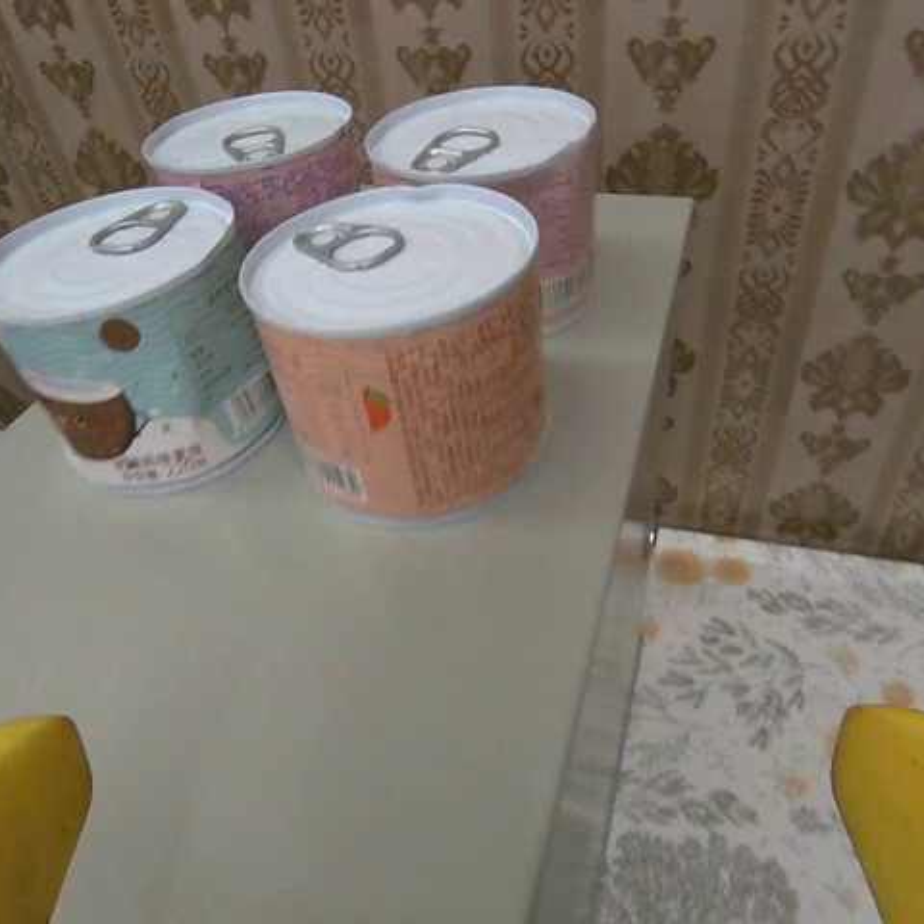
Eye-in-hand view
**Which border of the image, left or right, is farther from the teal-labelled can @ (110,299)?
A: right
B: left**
A

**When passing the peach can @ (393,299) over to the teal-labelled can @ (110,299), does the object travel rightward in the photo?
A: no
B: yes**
A

